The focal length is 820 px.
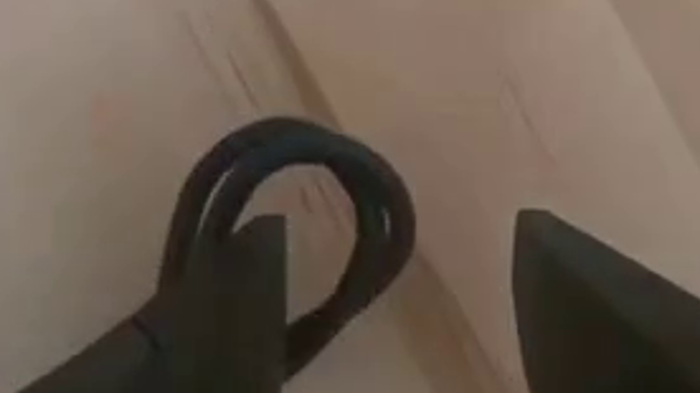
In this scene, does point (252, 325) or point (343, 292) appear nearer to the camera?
point (252, 325)

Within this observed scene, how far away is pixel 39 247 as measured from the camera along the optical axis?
12.3 cm

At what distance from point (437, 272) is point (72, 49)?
0.07 metres

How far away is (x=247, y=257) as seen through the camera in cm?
8.9

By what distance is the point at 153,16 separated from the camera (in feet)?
0.39

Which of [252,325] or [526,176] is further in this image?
[526,176]

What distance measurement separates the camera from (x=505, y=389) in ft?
0.44

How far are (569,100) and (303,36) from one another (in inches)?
1.68

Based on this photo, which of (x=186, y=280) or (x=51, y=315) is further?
(x=51, y=315)

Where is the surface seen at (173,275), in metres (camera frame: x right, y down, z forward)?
(-0.026, 0.011, 0.123)

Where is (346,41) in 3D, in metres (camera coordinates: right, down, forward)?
(-0.001, -0.024, 0.123)

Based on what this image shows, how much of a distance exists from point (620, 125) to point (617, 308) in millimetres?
58

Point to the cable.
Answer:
(389, 224)

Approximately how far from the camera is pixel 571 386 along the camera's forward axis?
9.0 centimetres

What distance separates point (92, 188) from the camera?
123mm

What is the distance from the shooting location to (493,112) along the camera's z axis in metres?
0.13

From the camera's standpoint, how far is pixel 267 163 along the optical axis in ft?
0.40

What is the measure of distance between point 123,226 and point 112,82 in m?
0.02
